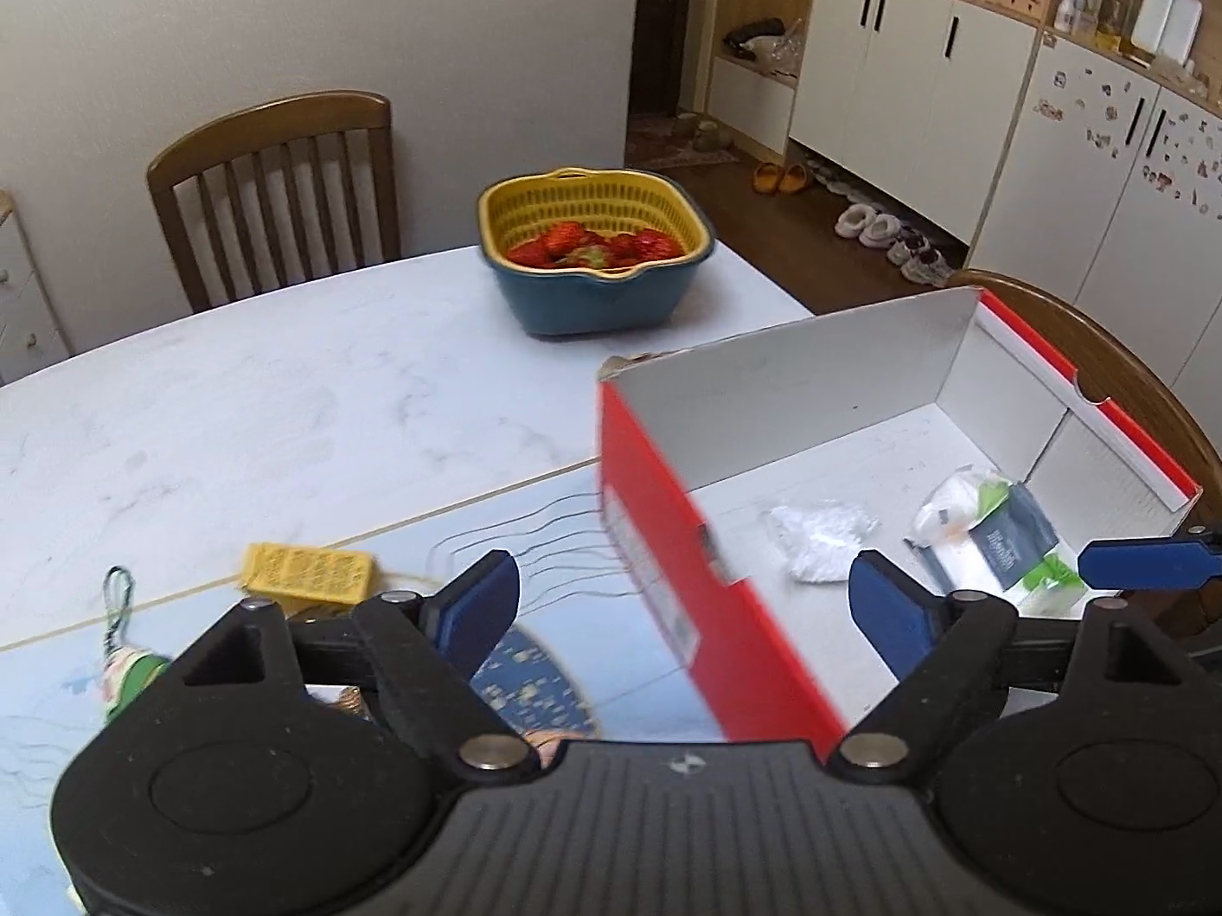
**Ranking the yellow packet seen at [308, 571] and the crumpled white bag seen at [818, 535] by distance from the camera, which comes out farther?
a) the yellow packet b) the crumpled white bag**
b

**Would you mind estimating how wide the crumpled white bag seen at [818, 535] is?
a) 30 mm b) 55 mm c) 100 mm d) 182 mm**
b

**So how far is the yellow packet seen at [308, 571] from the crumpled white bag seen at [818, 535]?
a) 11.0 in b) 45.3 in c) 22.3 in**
a

